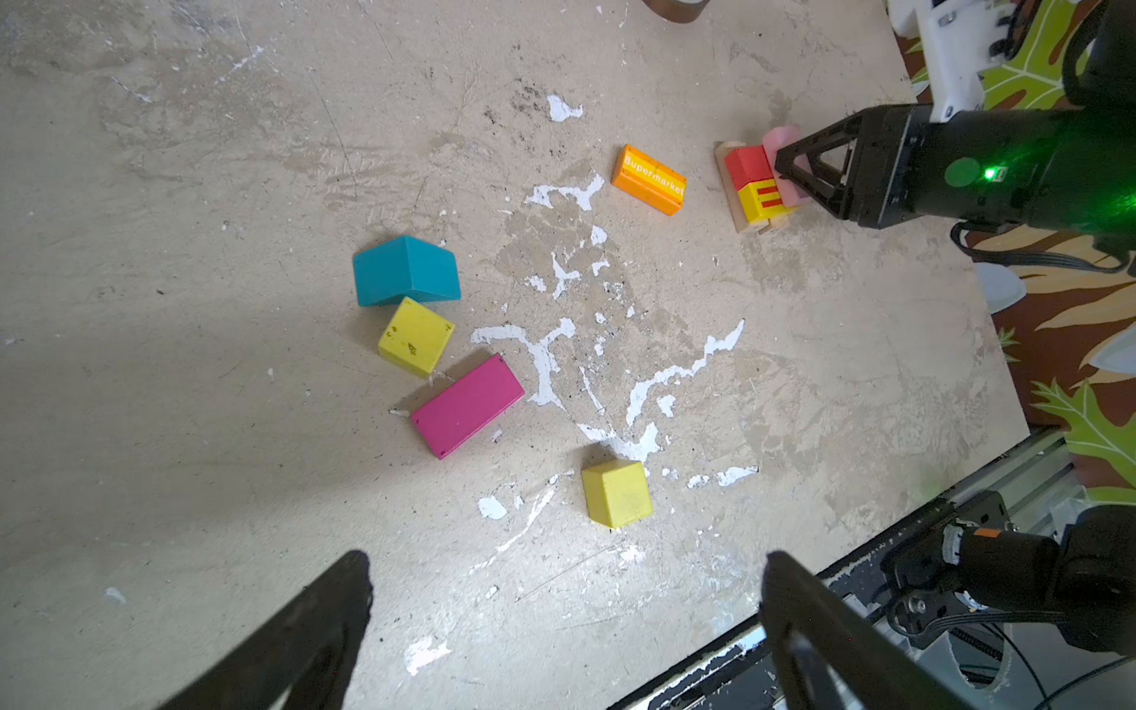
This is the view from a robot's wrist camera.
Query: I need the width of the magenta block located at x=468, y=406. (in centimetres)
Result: 2.9 centimetres
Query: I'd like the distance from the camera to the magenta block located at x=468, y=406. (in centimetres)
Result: 22.8 centimetres
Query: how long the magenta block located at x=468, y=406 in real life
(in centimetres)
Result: 6.0 centimetres
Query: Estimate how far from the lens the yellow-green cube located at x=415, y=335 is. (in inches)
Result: 8.2 inches
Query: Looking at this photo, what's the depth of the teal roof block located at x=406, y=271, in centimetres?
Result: 21.6 centimetres
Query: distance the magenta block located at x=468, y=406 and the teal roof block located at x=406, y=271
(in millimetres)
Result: 77 millimetres
